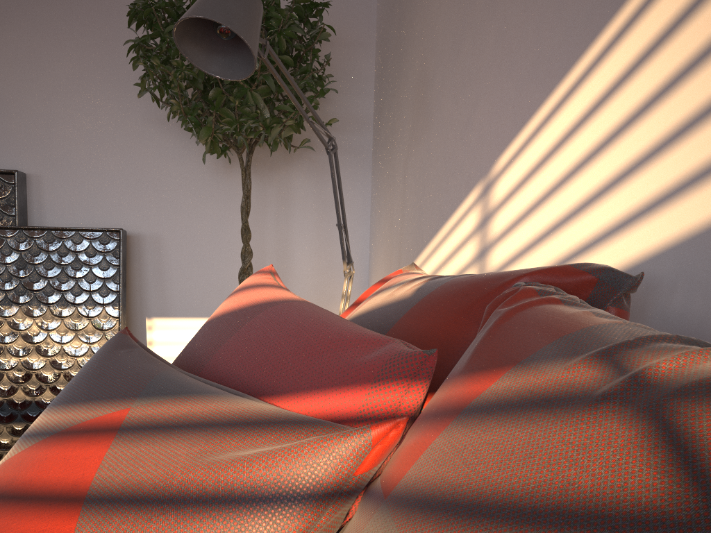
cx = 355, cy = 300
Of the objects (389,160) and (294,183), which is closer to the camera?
(389,160)

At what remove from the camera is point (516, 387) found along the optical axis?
0.46 m

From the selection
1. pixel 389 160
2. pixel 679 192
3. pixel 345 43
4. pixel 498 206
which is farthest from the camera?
pixel 345 43

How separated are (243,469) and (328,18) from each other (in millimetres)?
2604

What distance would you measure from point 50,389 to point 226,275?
863 mm

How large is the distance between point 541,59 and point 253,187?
1.84 meters

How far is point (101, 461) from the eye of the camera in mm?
609

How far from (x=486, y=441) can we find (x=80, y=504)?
0.38 metres

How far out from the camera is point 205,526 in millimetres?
497

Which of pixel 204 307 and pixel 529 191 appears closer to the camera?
pixel 529 191

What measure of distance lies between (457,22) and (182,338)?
184 centimetres

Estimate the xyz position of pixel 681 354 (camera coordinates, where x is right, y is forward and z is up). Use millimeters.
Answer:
(209, 394, -35)

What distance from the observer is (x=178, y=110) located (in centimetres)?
234

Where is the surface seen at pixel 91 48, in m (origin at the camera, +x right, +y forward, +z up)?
(-1.11, 2.59, 1.06)

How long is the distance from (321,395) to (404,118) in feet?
5.57

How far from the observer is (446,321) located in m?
0.81

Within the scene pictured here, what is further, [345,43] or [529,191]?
[345,43]

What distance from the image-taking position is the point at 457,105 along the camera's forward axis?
5.20ft

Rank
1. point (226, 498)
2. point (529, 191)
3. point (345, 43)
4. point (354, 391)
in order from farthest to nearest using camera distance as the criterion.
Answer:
point (345, 43) > point (529, 191) > point (354, 391) > point (226, 498)

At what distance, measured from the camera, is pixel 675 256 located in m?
0.75

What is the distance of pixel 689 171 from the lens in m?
0.72

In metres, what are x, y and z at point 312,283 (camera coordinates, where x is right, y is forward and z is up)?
(-0.20, 2.86, 0.08)

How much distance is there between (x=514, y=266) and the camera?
1.22 meters
